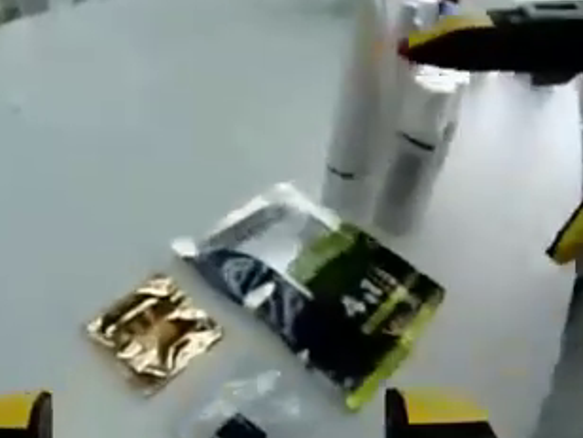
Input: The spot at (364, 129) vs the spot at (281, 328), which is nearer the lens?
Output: the spot at (281, 328)
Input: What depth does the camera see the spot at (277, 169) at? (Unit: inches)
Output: 14.2 inches
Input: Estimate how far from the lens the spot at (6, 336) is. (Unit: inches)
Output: 7.7 inches
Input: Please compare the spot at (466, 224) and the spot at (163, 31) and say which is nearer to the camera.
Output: the spot at (466, 224)
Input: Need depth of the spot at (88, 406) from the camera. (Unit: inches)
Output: 7.0 inches
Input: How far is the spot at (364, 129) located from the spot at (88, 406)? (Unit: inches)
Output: 9.8 inches
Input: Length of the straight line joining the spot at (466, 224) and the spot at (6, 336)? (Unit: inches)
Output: 14.6 inches
